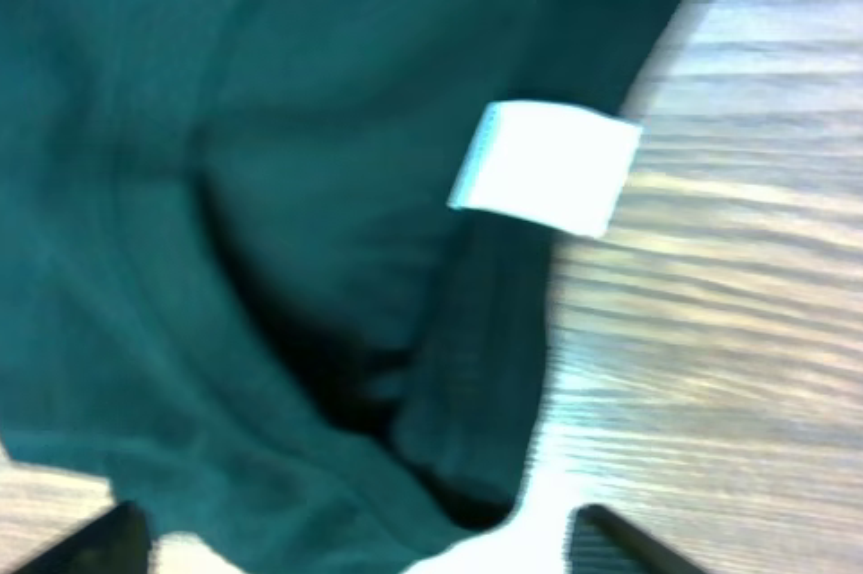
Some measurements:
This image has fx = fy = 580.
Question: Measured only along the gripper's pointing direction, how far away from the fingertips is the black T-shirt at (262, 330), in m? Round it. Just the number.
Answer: 0.11

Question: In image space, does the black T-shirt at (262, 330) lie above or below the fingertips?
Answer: above

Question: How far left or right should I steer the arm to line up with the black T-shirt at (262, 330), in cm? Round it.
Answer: left 3

